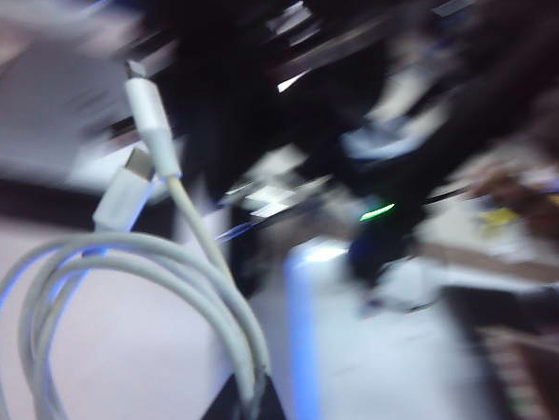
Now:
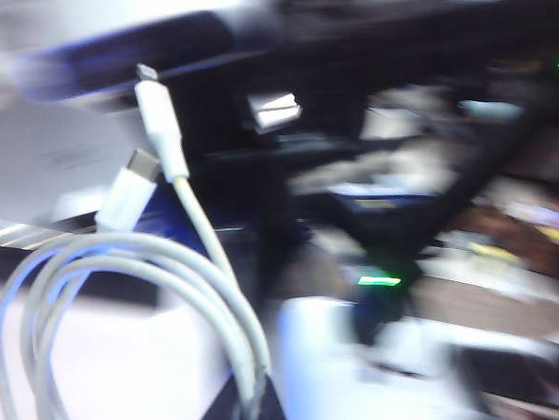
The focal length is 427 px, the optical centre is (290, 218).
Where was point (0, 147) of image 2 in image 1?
[13, 92]
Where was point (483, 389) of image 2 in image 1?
[475, 325]
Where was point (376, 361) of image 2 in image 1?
[375, 299]
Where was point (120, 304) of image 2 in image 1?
hidden
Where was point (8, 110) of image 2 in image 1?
[19, 59]
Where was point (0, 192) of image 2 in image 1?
[15, 132]
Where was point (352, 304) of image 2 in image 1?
[352, 245]
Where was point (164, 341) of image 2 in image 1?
hidden
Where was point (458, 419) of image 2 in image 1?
[451, 351]
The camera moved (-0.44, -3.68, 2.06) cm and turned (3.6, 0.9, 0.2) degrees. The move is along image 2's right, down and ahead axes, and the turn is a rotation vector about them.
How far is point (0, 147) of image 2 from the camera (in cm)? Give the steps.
Same point in image 1: (13, 92)
Lens distortion: small
With the camera's turn undone = (13, 92) rotated by (-3.6, -0.9, -0.2) degrees = (8, 121)
Shift in y = 121 - 147 = -26 px
Pixels from centre = 121 - 218 = -97 px
Depth = (focal length * move down - pixels from centre * move ahead) / shift = (427 * (-3.68) - (-97) * 2.06) / (-26) = (-1571.36 - (-199.82)) / (-26) = -1371.54 / (-26) = 52.8 cm
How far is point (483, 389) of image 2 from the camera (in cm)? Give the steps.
Same point in image 1: (475, 325)
Lens distortion: small
With the camera's turn undone = (475, 325) rotated by (-3.6, -0.9, -0.2) degrees = (471, 353)
Shift in y = 353 - 389 = -36 px
Pixels from centre = 353 - 218 = 135 px
Depth = (focal length * move down - pixels from centre * move ahead) / shift = (427 * (-3.68) - 135 * 2.06) / (-36) = (-1571.36 - 278.1) / (-36) = -1849.46 / (-36) = 51.4 cm
